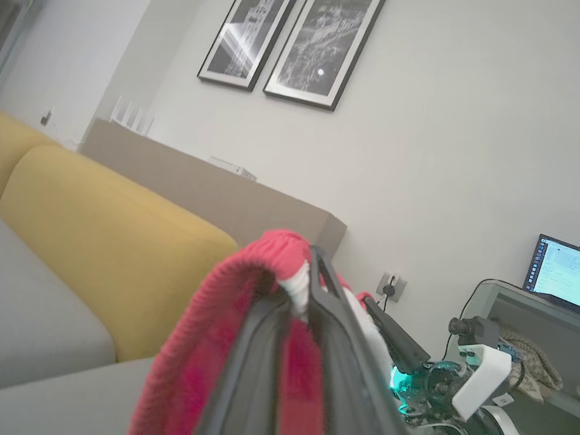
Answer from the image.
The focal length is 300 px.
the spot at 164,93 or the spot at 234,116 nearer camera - The spot at 234,116
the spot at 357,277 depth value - 0.99m
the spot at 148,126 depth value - 1.60m
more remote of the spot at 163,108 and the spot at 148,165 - The spot at 163,108
